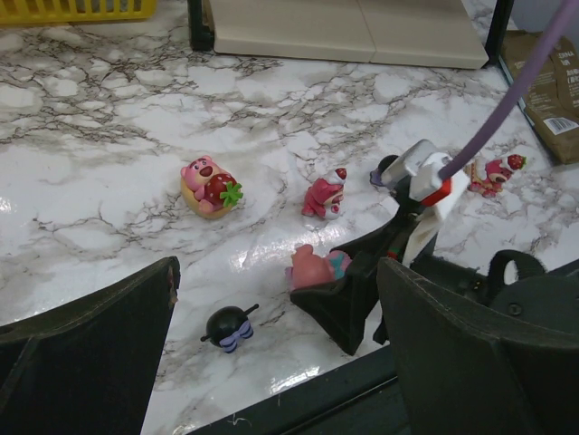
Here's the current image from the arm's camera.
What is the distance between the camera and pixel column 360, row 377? Approximately 14.8 in.
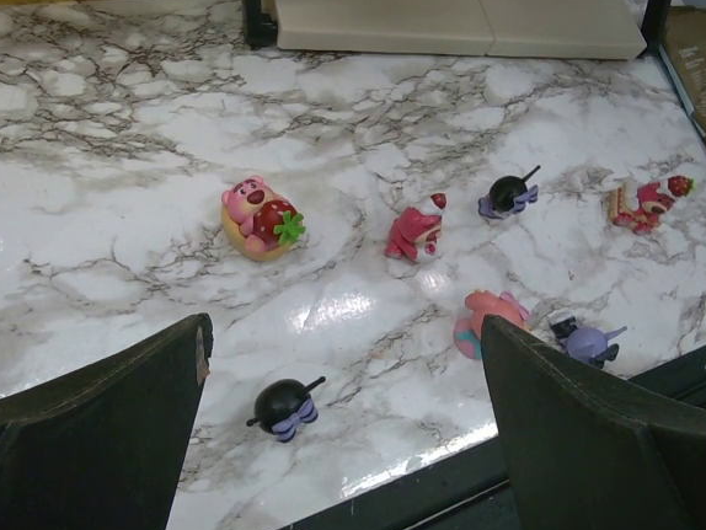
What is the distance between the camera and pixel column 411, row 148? Approximately 18.0 in.
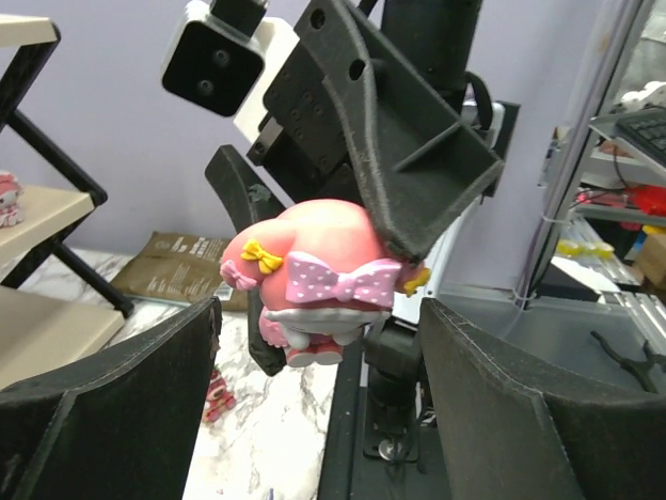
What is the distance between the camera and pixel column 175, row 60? Approximately 8.0 in.
